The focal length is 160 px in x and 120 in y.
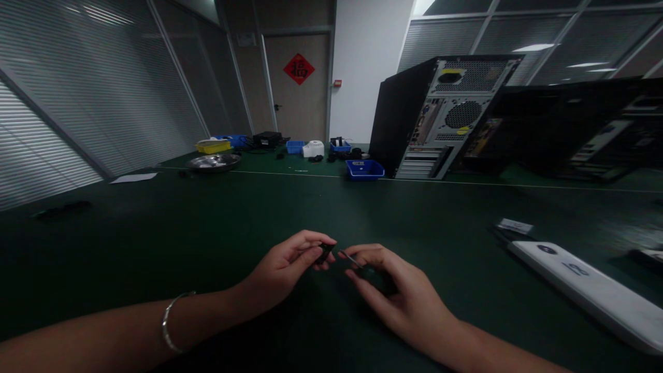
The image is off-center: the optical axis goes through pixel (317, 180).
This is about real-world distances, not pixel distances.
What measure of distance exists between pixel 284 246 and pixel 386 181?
487mm

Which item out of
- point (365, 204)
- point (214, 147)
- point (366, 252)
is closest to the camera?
point (366, 252)

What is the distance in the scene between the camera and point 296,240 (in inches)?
8.43

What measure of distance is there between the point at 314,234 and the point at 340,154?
0.63 meters

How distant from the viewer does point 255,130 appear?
343.7 cm

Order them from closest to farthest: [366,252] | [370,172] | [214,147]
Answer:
[366,252]
[370,172]
[214,147]

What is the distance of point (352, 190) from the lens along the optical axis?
0.57m

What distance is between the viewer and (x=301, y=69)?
258.4 cm

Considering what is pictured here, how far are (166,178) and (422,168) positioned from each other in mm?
939

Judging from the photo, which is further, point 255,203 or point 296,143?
point 296,143

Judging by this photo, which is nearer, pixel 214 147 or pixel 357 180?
pixel 357 180

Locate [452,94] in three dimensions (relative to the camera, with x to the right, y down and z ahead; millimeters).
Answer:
(335, -285, 400)

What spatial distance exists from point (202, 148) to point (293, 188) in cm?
68.1

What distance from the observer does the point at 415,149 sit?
0.51 m

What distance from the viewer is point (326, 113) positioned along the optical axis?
2878 mm

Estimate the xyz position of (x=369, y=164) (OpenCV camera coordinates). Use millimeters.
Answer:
(196, -81, 621)

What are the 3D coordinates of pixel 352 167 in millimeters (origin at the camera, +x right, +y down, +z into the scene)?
(131, -63, 620)

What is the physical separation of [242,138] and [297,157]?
496 millimetres

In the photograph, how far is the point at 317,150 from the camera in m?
0.80

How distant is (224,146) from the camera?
3.088 feet

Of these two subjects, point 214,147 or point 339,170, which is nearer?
point 339,170

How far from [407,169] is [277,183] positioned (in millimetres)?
471

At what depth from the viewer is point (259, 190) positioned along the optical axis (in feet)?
1.90
